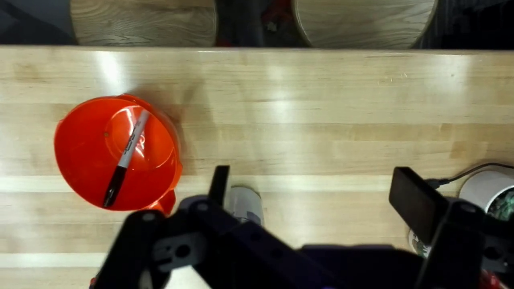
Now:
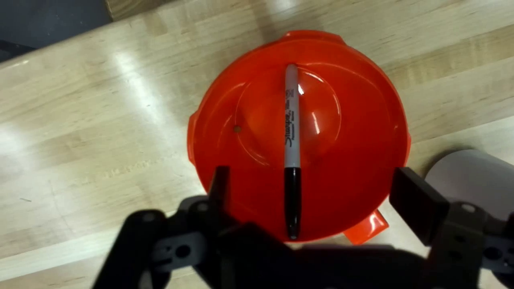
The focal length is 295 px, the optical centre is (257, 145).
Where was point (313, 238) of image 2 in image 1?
[116, 209]
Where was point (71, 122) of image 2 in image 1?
out of view
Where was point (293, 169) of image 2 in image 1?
[120, 167]
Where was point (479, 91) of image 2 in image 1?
[258, 155]
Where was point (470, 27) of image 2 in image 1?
[256, 117]
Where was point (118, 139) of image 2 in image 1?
[24, 117]
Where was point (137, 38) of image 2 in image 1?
[54, 60]
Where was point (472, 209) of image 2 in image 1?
on the gripper
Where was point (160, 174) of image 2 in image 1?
[47, 148]
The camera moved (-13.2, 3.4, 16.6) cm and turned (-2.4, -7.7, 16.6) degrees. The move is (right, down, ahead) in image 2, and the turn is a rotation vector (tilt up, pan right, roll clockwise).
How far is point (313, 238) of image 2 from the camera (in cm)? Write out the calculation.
Same point in image 1: (116, 209)
Lens distortion: small
Corrected for the turn = (116, 209) rotated by (2.4, 7.7, -16.6) degrees = (183, 223)
Parallax in x = 183 - 313 = -130 px
Pixels from centre = 183 - 257 = -74 px
Depth = (focal length · move right - pixels from centre · move ahead) / parallax = (295 · (-13.2) - (-74) · 16.6) / (-130) = (-3894 - (-1228.4)) / (-130) = -2665.6 / (-130) = 20.5 cm
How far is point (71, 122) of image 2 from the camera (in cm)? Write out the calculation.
Same point in image 1: out of view, so can't triangulate
Depth by eye ≈ 26.5 cm
